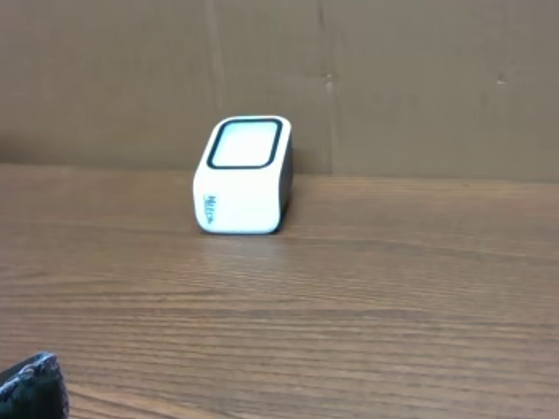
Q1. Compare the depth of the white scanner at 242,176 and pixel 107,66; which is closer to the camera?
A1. The nearer one is the white scanner at 242,176.

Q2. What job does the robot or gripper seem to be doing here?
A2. It may be getting ready to approach or pick up the lone item on the table, though nothing is being held or touched yet, so the task isn't certain.

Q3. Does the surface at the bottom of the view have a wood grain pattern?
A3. Yes, the brown surface shows a clear wood grain running across it.

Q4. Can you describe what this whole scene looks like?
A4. A small white object with rounded corners, a dark-outlined square on its top and some lettering on its front sits on a brown wood-grain surface. Behind it is a plain tan backdrop that looks like cardboard. A dark, shiny tip pokes into the lower left corner, probably part of the gripper.

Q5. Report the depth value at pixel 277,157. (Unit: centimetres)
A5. The depth is 53.0cm.

